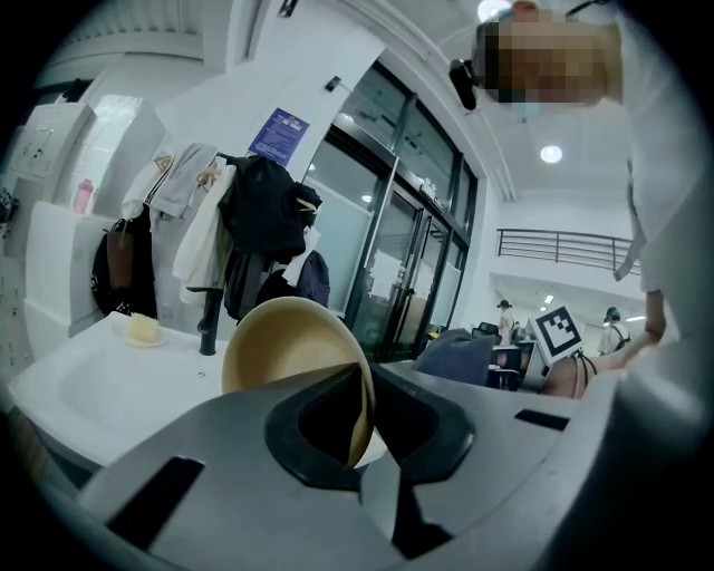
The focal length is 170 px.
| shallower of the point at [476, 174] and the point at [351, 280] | point at [351, 280] |
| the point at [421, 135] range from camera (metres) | 2.26 |
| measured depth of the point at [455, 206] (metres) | 2.83 |
